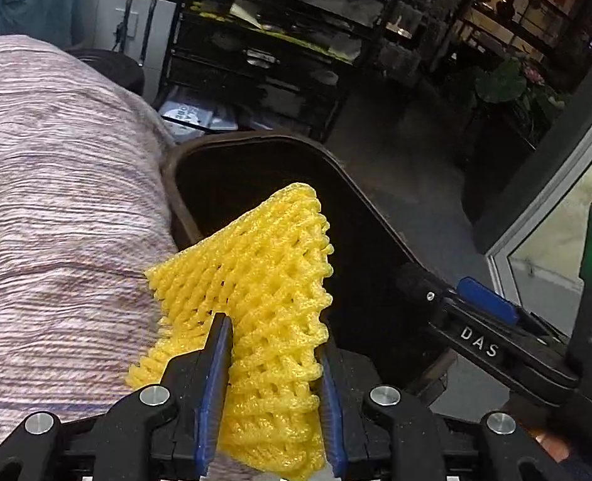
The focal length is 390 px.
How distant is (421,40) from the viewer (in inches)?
97.64

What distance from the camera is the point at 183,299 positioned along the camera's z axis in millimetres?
134

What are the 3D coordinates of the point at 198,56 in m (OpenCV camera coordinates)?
(-0.177, -0.342, 0.642)

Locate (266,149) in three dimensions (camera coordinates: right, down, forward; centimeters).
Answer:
(-3.2, -10.1, 42.0)

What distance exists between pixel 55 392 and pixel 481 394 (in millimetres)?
1234

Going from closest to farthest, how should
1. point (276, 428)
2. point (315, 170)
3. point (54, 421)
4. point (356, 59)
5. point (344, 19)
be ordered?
point (54, 421) → point (276, 428) → point (315, 170) → point (344, 19) → point (356, 59)

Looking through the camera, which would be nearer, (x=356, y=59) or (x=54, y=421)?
(x=54, y=421)

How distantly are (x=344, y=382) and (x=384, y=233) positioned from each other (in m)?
0.32

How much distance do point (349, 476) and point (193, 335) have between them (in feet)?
0.25

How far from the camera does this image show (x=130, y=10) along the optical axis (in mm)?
847

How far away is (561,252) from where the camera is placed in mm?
1418

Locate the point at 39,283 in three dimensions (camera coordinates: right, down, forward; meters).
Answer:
(-0.126, 0.023, 0.160)

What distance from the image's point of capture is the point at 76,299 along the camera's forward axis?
164 millimetres

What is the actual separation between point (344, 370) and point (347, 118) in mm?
2126

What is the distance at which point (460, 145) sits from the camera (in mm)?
2447

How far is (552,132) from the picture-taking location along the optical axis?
4.021ft

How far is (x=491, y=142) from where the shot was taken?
1.77 m

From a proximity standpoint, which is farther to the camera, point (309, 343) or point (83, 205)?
point (83, 205)

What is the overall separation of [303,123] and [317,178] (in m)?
0.33

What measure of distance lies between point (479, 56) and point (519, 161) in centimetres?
235.9

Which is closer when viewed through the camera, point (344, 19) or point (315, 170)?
point (315, 170)

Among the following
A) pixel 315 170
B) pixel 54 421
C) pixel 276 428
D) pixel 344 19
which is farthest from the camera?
pixel 344 19

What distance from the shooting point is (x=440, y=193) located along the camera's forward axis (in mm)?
1887
